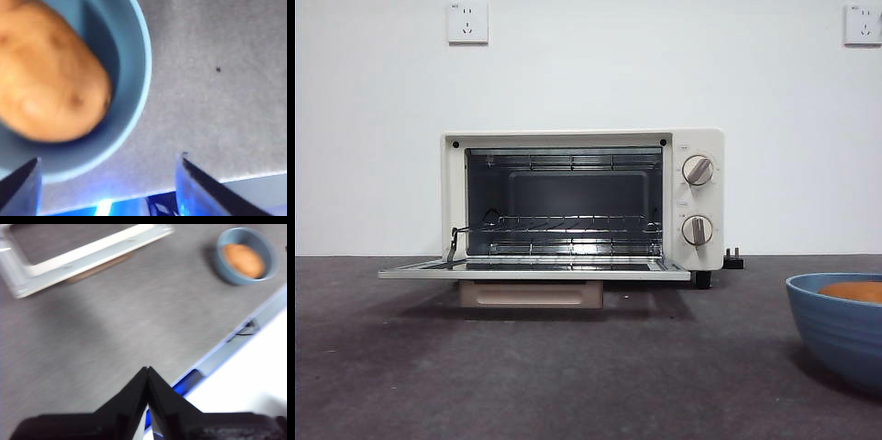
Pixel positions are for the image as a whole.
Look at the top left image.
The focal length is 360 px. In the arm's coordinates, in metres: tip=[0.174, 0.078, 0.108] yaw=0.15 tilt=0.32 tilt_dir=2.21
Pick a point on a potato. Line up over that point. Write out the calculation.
Potato: at (33, 76)
Going straight down, the gripper lands at: (126, 139)
Offset right in the picture ≈ -0.046 m
Offset up in the picture ≈ 0.032 m
Picture right, in the arm's axes = (cos(yaw), sin(yaw)) = (cos(0.15), sin(0.15)) = (0.989, 0.149)
Picture up, in the arm's axes = (-sin(yaw), cos(yaw)) = (-0.149, 0.989)
Move = offset right × picture right + offset up × picture up = -0.046 × (0.989, 0.149) + 0.032 × (-0.149, 0.989) = (-0.050, 0.025) m
Target = tip + move = (0.174, 0.078) + (-0.050, 0.025) = (0.124, 0.103) m
Length of the move = √((-0.050)² + 0.025²) = 0.056 m
Lined up to begin with (within 0.02 m)? 0.056 ≥ 0.02, so no
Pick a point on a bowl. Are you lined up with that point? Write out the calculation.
Bowl: at (96, 13)
Going straight down, the gripper lands at: (126, 139)
Offset right in the picture ≈ -0.024 m
Offset up in the picture ≈ 0.068 m
Picture right, in the arm's axes = (cos(yaw), sin(yaw)) = (cos(0.15), sin(0.15)) = (0.989, 0.149)
Picture up, in the arm's axes = (-sin(yaw), cos(yaw)) = (-0.149, 0.989)
Move = offset right × picture right + offset up × picture up = -0.024 × (0.989, 0.149) + 0.068 × (-0.149, 0.989) = (-0.034, 0.064) m
Target = tip + move = (0.174, 0.078) + (-0.034, 0.064) = (0.140, 0.142) m
Length of the move = √((-0.034)² + 0.064²) = 0.072 m
Lined up (within 0.02 m)? 0.072 ≥ 0.02, so no
